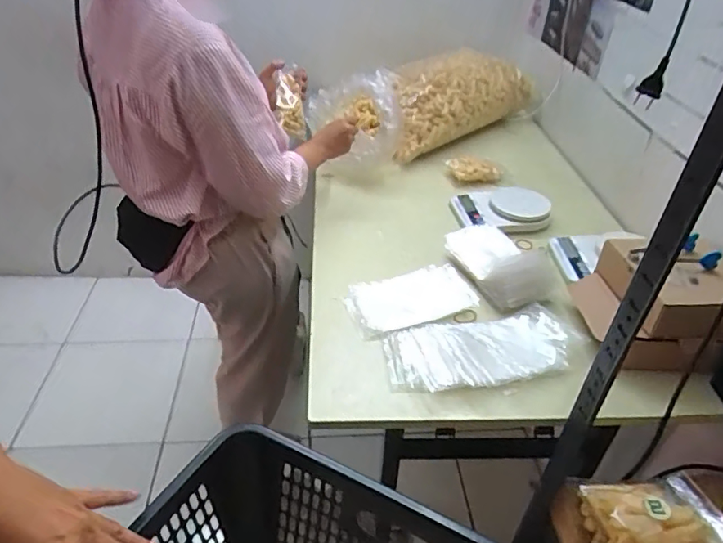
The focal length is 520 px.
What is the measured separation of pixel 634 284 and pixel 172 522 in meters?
0.498

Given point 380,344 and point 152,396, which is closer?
point 380,344

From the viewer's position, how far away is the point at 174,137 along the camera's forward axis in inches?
28.05

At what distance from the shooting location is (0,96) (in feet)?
4.708

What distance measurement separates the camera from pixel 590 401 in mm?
544

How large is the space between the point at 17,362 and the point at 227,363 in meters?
1.022

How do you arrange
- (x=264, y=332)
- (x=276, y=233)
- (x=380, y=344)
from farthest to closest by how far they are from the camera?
1. (x=264, y=332)
2. (x=276, y=233)
3. (x=380, y=344)

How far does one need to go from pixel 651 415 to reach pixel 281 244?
25.20 inches

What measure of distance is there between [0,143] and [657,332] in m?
1.713

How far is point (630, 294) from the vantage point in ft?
1.513

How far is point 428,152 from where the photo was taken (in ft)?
4.011

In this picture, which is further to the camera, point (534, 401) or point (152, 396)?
point (152, 396)

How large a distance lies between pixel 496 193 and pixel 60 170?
4.149ft

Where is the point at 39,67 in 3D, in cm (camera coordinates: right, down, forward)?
(-85.0, -53.9, 137.2)

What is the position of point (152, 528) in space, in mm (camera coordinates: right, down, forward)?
(-202, 248, 502)

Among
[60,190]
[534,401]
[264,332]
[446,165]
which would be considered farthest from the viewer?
[60,190]

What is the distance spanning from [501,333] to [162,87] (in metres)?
0.565

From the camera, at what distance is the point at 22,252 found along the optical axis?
68.60 inches

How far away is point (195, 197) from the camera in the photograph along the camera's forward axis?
0.761m

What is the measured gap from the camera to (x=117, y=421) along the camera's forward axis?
1.699 metres

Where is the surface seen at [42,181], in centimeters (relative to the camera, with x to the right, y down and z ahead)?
(-95.7, -27.1, 156.1)

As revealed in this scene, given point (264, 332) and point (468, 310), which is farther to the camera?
point (264, 332)

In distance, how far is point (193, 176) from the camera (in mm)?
747
